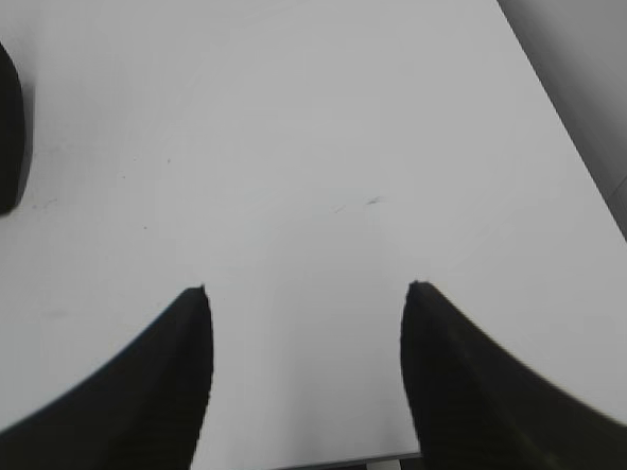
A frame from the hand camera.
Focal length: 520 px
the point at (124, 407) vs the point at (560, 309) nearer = point at (124, 407)
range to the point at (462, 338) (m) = 0.093
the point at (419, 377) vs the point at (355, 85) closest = point at (419, 377)
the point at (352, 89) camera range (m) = 0.459
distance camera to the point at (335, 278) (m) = 0.365
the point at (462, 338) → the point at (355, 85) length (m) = 0.398
